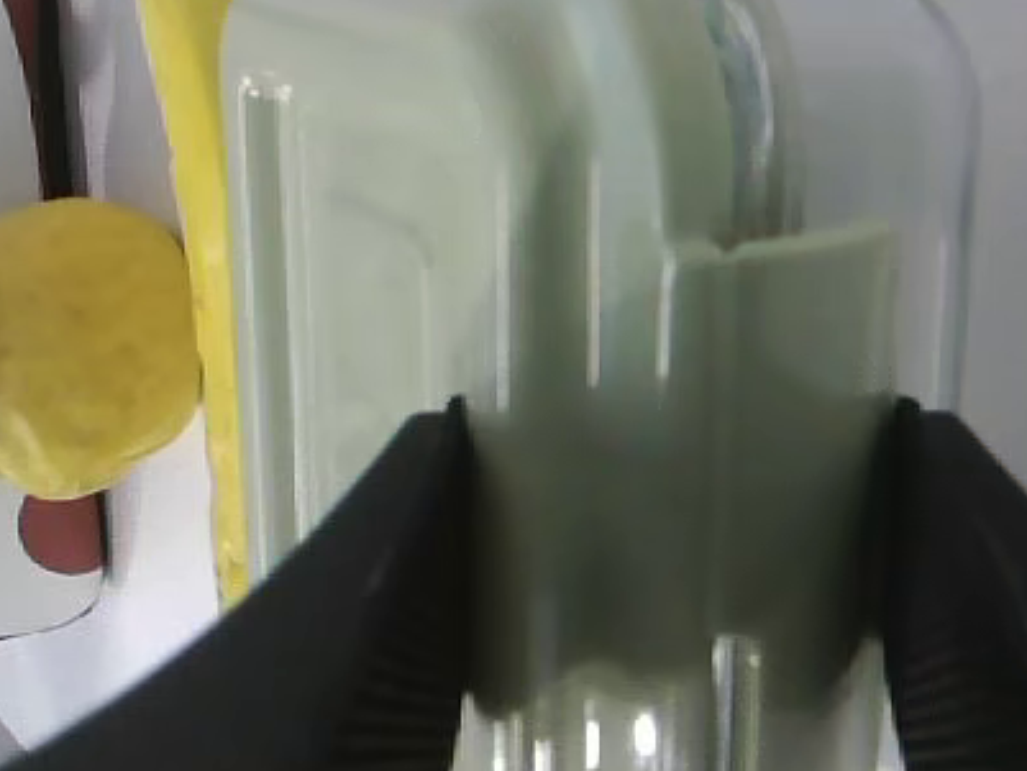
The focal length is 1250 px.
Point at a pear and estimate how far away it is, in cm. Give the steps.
Position in the image: (32, 352)
Opposite edges: (32, 206), (32, 493)
Size in pixels = 493 - 206 = 287 px
True size ≈ 7.0 cm
Depth = focal length × true size / size in pixels = 1250 × 7.0 / 287 = 30.5 cm
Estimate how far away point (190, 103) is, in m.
0.227
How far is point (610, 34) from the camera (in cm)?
9.9
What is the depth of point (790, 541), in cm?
10.0
